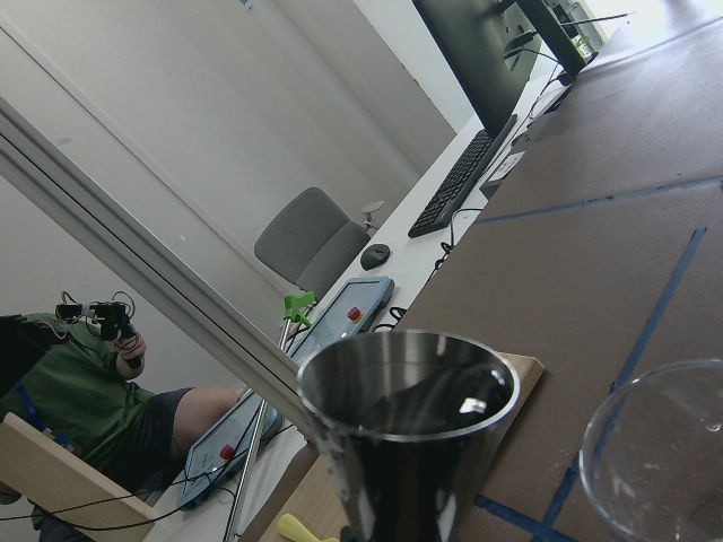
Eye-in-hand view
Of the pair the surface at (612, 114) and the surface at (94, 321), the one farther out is the surface at (94, 321).
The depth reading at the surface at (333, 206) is 2.5 m.
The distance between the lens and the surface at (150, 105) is 2.5 m.
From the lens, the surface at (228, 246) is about 2.6 m away.
